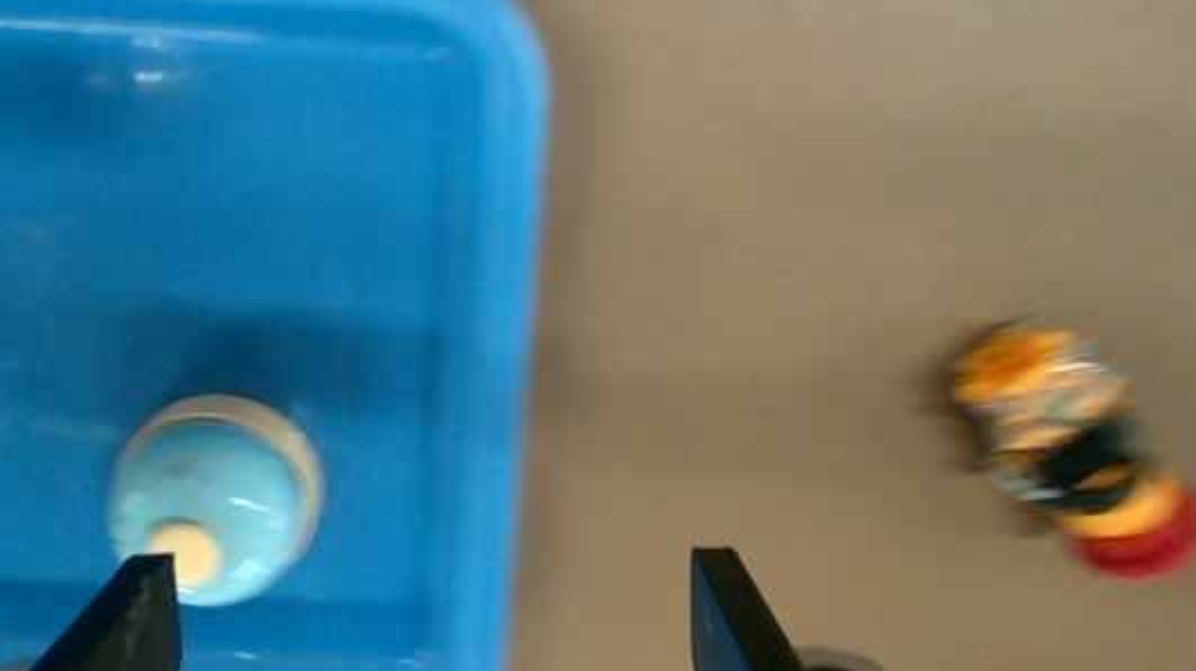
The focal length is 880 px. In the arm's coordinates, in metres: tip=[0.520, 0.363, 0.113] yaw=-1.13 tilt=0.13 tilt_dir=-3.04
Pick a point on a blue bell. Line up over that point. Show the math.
Blue bell: pixel (212, 498)
Spot straight below the gripper: (464, 378)
Offset right in the picture ≈ -0.073 m
Offset up in the picture ≈ -0.034 m
Picture right, in the arm's axes = (cos(yaw), sin(yaw)) = (cos(-1.13), sin(-1.13)) = (0.427, -0.904)
Picture up, in the arm's axes = (-sin(yaw), cos(yaw)) = (0.904, 0.427)
Move = offset right × picture right + offset up × picture up = -0.073 × (0.427, -0.904) + (-0.034) × (0.904, 0.427) = (-0.062, 0.051) m
New position = tip + move = (0.520, 0.363) + (-0.062, 0.051) = (0.458, 0.414) m
Distance to move = √((-0.062)² + 0.051²) = 0.080 m
Lined up before the move (within 0.02 m)? 0.080 ≥ 0.02, so no
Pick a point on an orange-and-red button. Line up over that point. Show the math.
Orange-and-red button: pixel (1073, 451)
Spot straight below the gripper: (464, 378)
Offset right in the picture ≈ 0.179 m
Offset up in the picture ≈ -0.022 m
Picture right, in the arm's axes = (cos(yaw), sin(yaw)) = (cos(-1.13), sin(-1.13)) = (0.427, -0.904)
Picture up, in the arm's axes = (-sin(yaw), cos(yaw)) = (0.904, 0.427)
Move = offset right × picture right + offset up × picture up = 0.179 × (0.427, -0.904) + (-0.022) × (0.904, 0.427) = (0.057, -0.171) m
New position = tip + move = (0.520, 0.363) + (0.057, -0.171) = (0.577, 0.192) m
Distance to move = √(0.057² + (-0.171)²) = 0.180 m
Lined up before the move (within 0.02 m)? 0.180 ≥ 0.02, so no
